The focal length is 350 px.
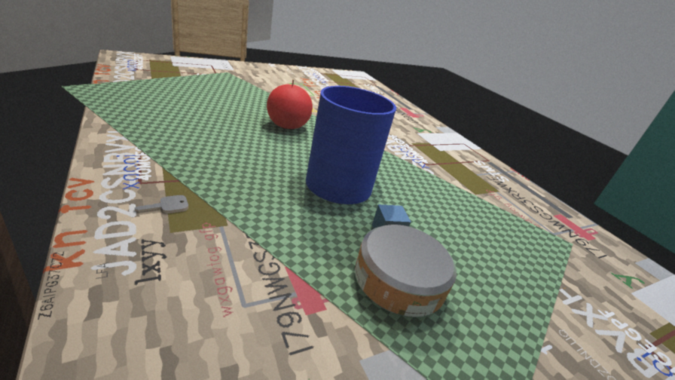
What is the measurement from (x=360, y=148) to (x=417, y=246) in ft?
0.400

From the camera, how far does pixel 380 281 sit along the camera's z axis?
278 mm

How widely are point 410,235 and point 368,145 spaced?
108 millimetres

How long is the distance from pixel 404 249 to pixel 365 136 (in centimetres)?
12.7

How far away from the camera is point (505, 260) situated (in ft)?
1.248

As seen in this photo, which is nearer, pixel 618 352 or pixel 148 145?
pixel 618 352

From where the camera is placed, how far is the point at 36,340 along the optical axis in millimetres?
219

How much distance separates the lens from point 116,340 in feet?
0.749

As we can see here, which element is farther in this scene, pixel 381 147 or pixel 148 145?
pixel 148 145

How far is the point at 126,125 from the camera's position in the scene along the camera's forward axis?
0.468m

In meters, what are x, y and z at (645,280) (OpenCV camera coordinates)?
(0.353, 0.104, 0.401)

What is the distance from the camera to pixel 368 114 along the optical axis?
35.3 centimetres

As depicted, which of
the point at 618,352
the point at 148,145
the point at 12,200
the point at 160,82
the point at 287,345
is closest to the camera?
the point at 287,345

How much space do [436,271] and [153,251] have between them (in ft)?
0.783

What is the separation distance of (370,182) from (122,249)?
0.255 m

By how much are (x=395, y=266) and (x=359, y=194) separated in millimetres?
139

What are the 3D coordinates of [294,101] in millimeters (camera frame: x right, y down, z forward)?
(-64, -131, 517)

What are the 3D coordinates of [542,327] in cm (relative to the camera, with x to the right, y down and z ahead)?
(18.1, 12.1, 30.9)

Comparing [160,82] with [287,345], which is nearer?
[287,345]

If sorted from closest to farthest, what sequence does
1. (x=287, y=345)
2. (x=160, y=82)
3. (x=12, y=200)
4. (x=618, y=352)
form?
1. (x=287, y=345)
2. (x=618, y=352)
3. (x=160, y=82)
4. (x=12, y=200)

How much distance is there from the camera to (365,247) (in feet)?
0.986

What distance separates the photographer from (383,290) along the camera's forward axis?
0.280 m

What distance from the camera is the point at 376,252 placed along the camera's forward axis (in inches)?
11.68
